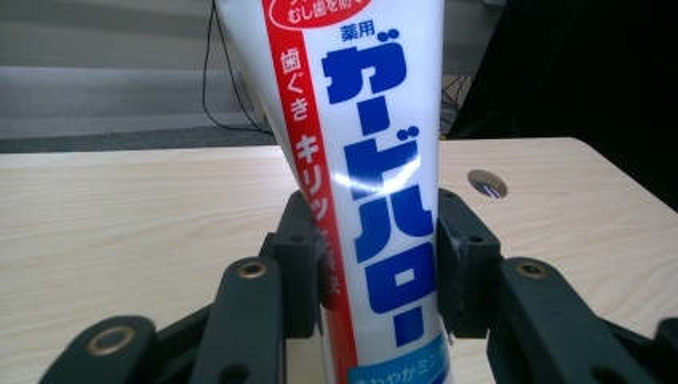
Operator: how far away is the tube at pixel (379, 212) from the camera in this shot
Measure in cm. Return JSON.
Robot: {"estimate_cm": 8.1}
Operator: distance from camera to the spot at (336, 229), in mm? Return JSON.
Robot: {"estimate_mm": 82}
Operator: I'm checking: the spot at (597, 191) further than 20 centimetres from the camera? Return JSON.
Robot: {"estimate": true}
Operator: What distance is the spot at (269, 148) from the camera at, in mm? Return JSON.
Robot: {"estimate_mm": 372}
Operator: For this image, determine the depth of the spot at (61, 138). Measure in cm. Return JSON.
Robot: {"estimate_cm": 120.3}
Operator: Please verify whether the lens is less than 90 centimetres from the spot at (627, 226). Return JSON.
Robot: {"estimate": true}
